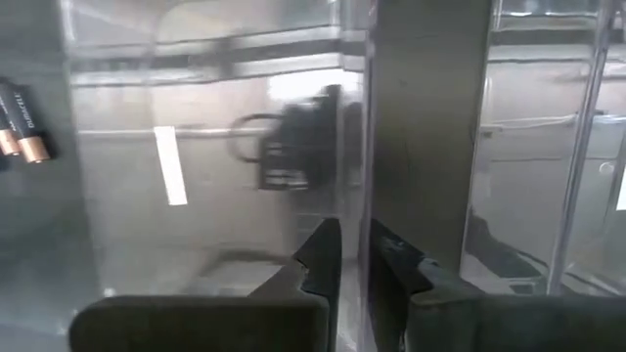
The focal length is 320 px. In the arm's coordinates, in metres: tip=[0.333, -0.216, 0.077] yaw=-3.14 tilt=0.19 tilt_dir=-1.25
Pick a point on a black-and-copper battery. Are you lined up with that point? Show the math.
Black-and-copper battery: pixel (26, 131)
Where the gripper would land: (342, 193)
Gap right in the image ≈ -0.174 m
Gap up in the image ≈ 0.033 m
Image right, in the arm's axes = (cos(yaw), sin(yaw)) = (cos(-3.14), sin(-3.14)) = (-1.000, -0.002)
Image up, in the arm's axes = (-sin(yaw), cos(yaw)) = (0.002, -1.000)
Move = gap right × image right + gap up × image up = -0.174 × (-1.000, -0.002) + 0.033 × (0.002, -1.000) = (0.174, -0.033) m
New position = tip + move = (0.333, -0.216) + (0.174, -0.033) = (0.507, -0.249) m
Length of the move = √(0.174² + (-0.033)²) = 0.177 m
Lined up (within 0.02 m)? 0.177 ≥ 0.02, so no
